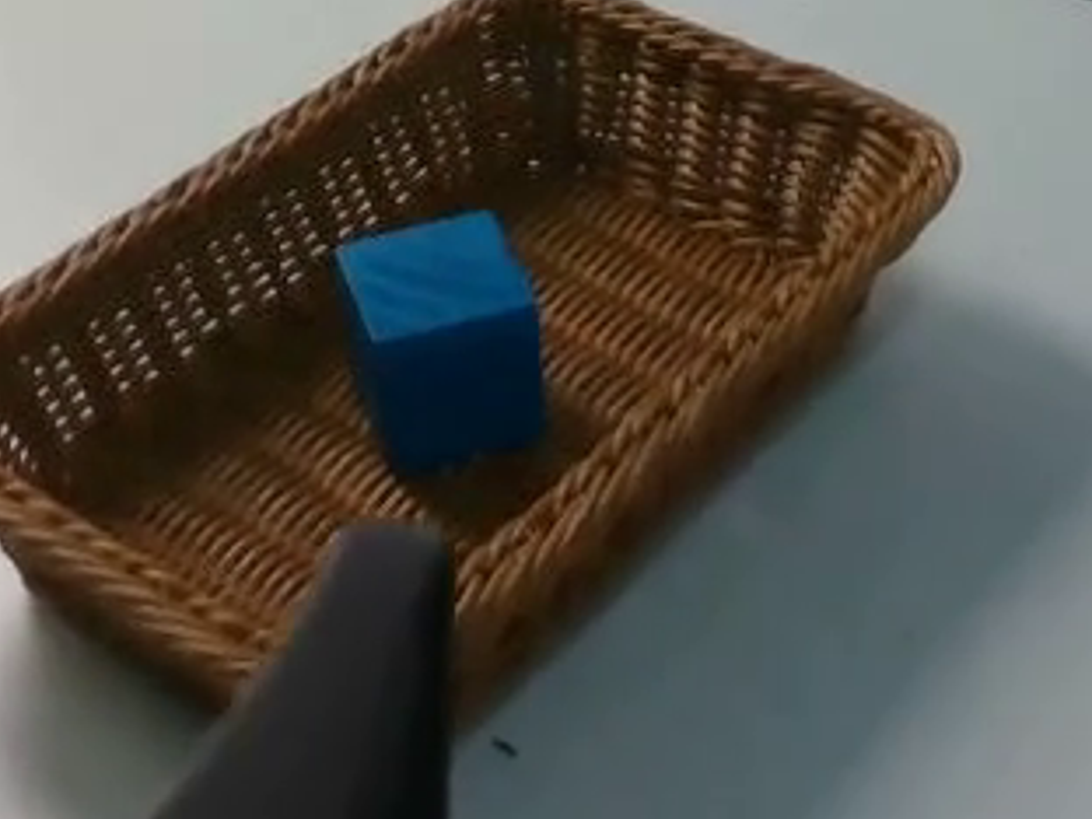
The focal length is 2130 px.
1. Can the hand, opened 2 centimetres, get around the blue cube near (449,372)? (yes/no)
No.
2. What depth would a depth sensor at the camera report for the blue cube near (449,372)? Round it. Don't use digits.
Sixty-two centimetres.
